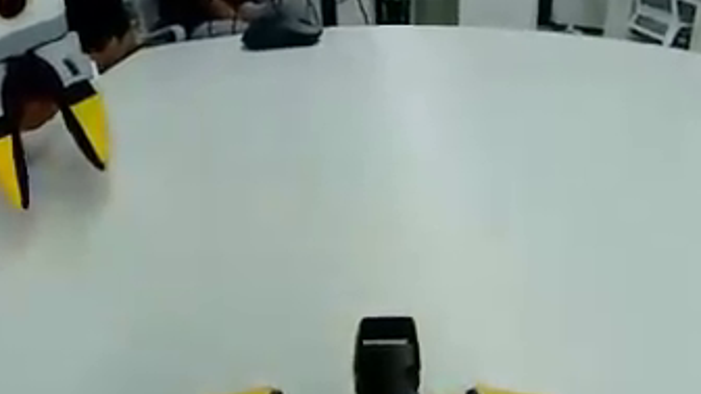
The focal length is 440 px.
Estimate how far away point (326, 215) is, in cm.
20.9
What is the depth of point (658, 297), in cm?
15.3
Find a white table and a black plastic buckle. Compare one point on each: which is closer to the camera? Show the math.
White table: pixel (589, 209), depth ≈ 20.7 cm
Black plastic buckle: pixel (387, 372), depth ≈ 12.3 cm
Depths: 12.3 < 20.7
Answer: black plastic buckle
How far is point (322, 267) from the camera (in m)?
0.179
